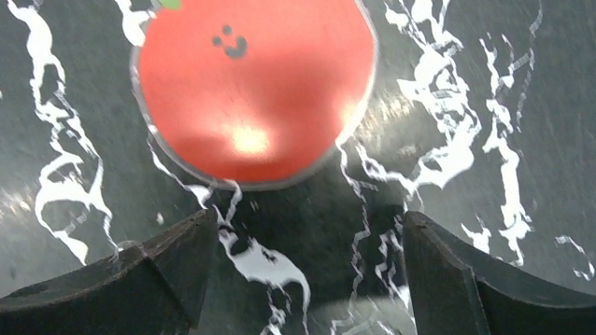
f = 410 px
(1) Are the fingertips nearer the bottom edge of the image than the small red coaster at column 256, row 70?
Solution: Yes.
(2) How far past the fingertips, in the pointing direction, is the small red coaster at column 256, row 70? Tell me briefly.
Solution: Approx. 4.1 cm.
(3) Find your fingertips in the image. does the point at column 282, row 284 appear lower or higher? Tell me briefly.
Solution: The point at column 282, row 284 is lower in the image.
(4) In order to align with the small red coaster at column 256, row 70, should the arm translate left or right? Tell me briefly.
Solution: The answer is left.
